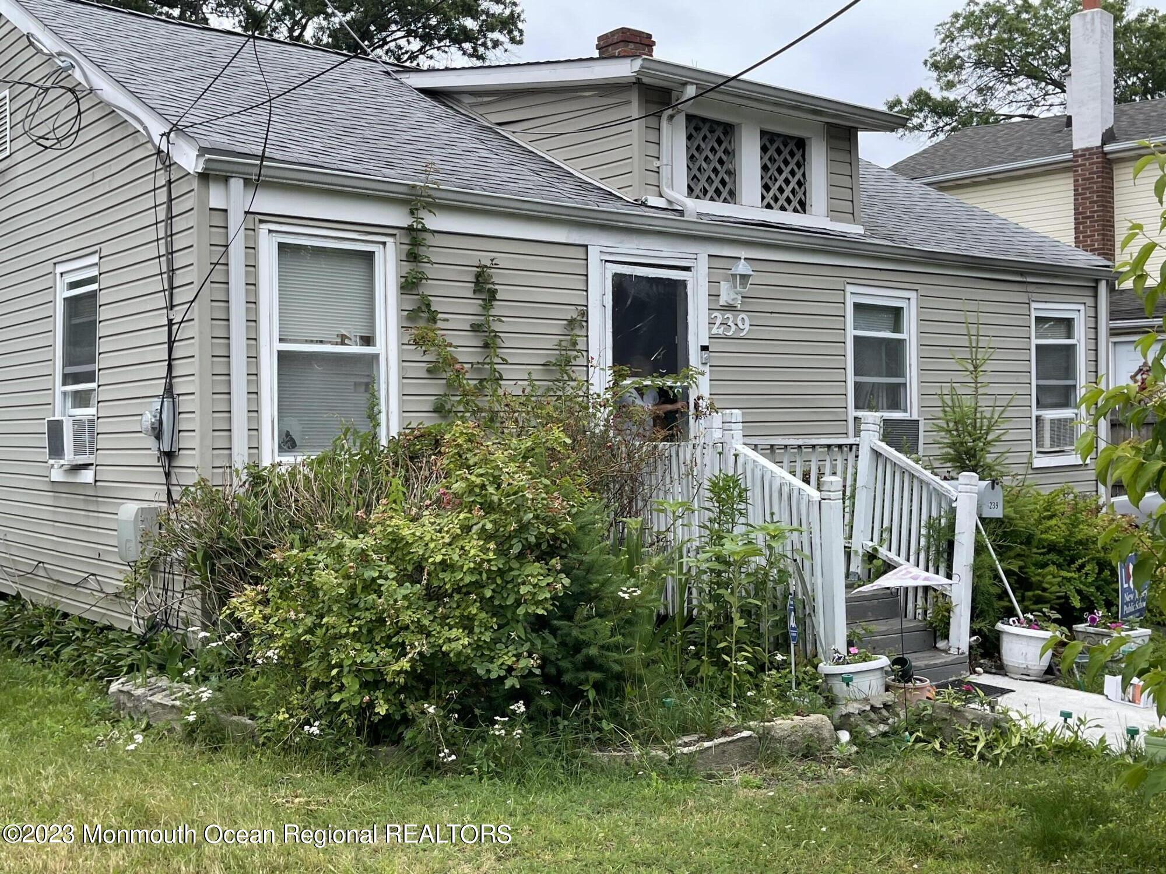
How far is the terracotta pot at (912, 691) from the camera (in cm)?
664.1
